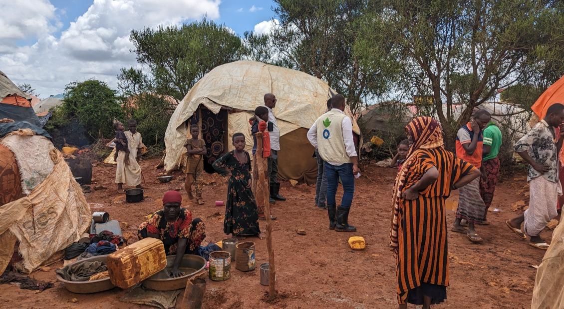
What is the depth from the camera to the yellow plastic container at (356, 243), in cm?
445.3
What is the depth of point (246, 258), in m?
3.840
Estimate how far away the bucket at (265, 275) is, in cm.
354.2
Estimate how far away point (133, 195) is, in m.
6.906
